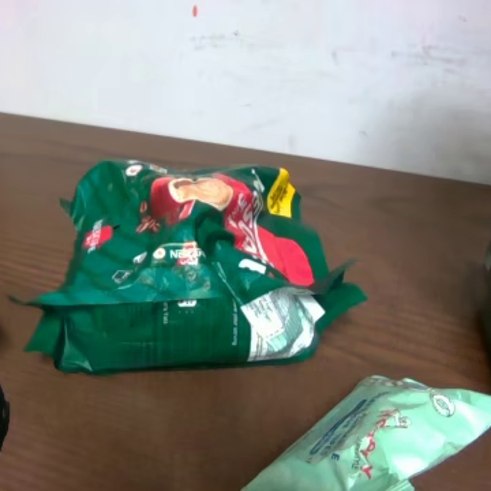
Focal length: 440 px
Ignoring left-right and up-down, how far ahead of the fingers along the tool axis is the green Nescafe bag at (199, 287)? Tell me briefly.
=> I'd say 16.5 centimeters.
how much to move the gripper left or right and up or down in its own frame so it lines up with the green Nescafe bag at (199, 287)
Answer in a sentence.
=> The gripper should go 1.2 centimeters to the left and 7.1 centimeters down.
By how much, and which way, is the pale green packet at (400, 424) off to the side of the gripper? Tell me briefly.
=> Best guess: 8.8 centimeters to the right.
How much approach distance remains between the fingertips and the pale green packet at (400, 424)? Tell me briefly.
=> That'd be 8.4 centimeters.
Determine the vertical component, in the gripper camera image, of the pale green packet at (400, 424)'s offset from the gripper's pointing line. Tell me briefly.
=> 10.1 centimeters down.
